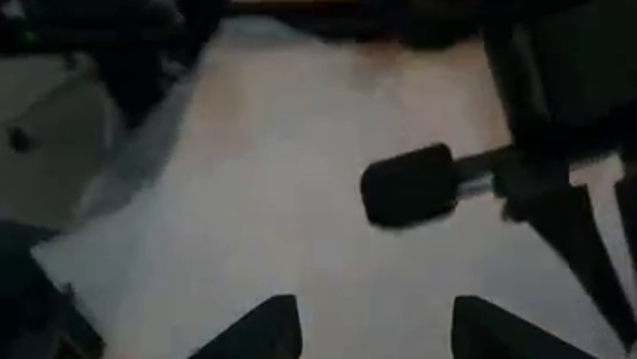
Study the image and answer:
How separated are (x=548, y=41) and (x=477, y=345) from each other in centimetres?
14.6

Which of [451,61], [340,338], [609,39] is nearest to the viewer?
[609,39]

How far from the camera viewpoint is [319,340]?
348 millimetres

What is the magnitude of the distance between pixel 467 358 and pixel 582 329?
0.937 feet

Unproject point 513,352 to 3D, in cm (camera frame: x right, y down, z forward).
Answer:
(2.7, 2.4, 7.8)

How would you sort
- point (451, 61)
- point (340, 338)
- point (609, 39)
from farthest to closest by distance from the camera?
point (451, 61)
point (340, 338)
point (609, 39)

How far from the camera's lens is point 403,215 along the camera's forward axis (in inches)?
9.45

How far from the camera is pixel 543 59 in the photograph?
20.6cm

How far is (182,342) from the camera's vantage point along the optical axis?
35.3 cm

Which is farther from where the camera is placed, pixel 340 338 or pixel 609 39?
pixel 340 338

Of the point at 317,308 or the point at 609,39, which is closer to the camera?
the point at 609,39

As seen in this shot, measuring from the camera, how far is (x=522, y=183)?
0.767ft

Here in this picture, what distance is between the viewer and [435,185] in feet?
0.779

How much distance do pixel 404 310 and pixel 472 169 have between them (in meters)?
0.149

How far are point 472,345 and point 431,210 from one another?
15.0 cm

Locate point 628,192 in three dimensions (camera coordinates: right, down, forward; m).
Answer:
(0.124, 0.006, 0.231)

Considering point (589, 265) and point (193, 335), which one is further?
point (193, 335)

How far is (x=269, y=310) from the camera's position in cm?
9.6

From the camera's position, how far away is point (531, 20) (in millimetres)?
206

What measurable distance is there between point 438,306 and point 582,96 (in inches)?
7.56

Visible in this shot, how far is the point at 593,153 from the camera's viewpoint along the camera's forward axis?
22.5 centimetres

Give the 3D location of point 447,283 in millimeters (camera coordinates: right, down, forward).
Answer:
(85, 69, 376)

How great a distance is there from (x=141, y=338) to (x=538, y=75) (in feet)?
0.910
